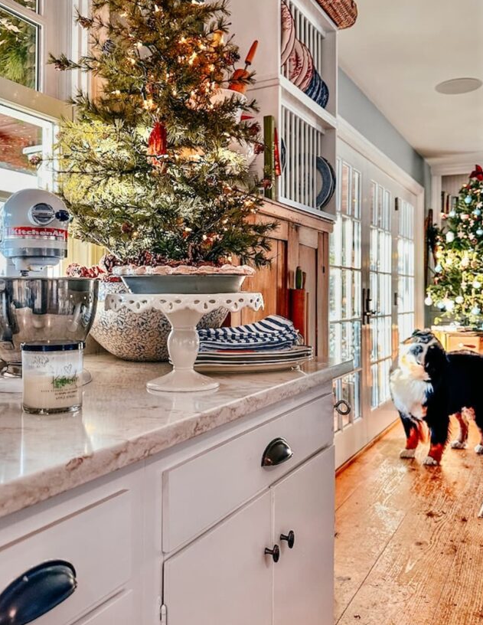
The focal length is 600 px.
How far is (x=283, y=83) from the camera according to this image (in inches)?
76.2

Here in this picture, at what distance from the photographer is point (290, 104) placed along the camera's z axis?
2.04m

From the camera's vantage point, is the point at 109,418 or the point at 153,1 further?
the point at 153,1

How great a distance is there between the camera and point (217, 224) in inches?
52.5

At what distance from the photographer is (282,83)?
6.33 ft

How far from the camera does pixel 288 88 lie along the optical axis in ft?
6.45

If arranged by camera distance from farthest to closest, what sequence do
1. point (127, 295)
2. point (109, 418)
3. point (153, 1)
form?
point (153, 1)
point (127, 295)
point (109, 418)

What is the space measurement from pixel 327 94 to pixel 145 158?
1.28m

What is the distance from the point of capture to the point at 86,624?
66 cm

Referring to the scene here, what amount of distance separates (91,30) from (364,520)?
240 cm

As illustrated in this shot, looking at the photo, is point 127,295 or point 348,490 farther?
point 348,490

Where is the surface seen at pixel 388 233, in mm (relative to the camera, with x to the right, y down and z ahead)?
(1224, -661, 4976)

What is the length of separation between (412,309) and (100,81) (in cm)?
475

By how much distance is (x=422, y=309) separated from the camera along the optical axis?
621cm

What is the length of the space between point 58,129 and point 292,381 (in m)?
0.93

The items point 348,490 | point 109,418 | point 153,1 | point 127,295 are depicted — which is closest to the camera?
point 109,418

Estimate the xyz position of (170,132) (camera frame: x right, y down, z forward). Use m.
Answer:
(-0.16, -0.41, 1.35)

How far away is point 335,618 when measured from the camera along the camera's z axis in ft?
6.61

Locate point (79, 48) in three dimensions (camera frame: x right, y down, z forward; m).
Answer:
(-0.43, -0.70, 1.55)

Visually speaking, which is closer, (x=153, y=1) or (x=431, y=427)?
(x=153, y=1)

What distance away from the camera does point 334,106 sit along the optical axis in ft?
7.77

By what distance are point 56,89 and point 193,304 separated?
878mm

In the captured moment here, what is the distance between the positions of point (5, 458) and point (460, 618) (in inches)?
76.4
